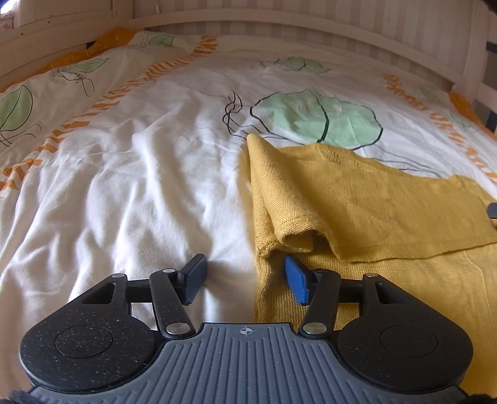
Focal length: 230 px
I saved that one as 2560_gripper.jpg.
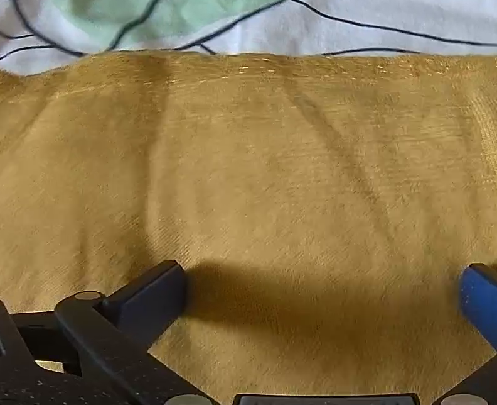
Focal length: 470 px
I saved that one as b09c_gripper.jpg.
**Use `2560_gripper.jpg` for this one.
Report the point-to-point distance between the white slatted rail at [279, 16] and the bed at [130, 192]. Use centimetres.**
106

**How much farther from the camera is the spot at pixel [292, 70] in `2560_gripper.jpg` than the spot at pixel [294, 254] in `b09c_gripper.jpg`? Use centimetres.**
47

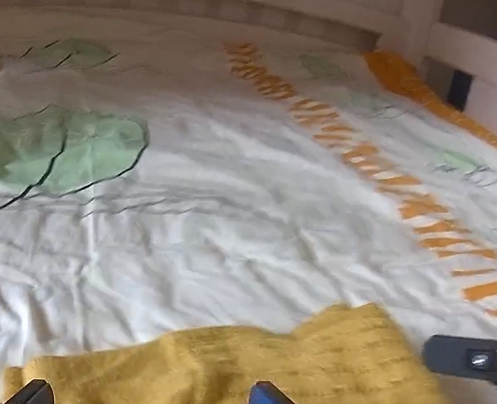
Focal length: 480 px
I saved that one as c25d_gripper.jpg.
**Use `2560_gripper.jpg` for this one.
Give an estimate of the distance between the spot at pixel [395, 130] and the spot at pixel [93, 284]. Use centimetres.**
47

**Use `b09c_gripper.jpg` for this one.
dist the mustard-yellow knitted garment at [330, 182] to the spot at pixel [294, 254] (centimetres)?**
3

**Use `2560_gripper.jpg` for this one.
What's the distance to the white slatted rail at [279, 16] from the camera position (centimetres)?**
77

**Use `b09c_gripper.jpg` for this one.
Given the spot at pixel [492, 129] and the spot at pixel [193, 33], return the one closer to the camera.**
spot at pixel [492, 129]

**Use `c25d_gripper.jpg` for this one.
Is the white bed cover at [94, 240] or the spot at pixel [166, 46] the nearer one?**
white bed cover at [94, 240]

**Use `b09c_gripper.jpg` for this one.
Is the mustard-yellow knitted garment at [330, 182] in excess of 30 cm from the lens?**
No

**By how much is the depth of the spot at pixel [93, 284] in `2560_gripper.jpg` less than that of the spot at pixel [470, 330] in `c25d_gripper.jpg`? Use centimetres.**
22

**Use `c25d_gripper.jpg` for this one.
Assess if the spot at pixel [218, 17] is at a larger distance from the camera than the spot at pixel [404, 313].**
Yes

